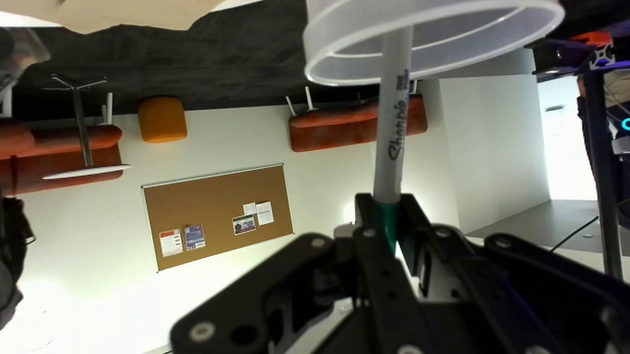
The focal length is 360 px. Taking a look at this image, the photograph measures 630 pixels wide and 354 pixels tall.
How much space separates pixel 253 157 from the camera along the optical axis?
5.441 meters

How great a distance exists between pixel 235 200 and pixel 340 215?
184.4cm

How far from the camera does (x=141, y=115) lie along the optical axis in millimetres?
4503

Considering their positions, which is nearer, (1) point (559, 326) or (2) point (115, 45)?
(1) point (559, 326)

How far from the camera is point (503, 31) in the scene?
157 mm

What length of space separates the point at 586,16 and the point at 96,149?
4.886 meters

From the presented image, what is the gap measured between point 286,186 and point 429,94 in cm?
250.7

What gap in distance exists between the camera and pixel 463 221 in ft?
15.888

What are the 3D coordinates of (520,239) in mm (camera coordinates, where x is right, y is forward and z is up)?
(69, 123, -21)

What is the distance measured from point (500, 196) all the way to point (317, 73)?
5.685 metres

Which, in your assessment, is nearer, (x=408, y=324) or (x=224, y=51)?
(x=408, y=324)

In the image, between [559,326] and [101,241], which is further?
[101,241]

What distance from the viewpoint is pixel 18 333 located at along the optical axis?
4.055m

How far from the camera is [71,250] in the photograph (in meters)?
4.311

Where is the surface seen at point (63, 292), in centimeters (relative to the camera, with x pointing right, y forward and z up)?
(-300.0, 426.6, -135.7)

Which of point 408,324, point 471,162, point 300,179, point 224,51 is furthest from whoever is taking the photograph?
point 300,179

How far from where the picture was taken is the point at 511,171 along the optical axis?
5.306 m

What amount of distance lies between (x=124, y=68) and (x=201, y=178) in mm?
2205

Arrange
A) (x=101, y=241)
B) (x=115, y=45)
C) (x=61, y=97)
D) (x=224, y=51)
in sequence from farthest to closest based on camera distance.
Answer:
1. (x=101, y=241)
2. (x=61, y=97)
3. (x=224, y=51)
4. (x=115, y=45)

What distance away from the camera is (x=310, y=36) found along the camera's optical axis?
129 millimetres

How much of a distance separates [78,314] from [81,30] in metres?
5.132

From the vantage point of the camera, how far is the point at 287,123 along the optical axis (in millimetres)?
5738

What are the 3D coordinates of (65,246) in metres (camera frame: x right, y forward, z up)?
(-2.987, 4.279, -0.814)
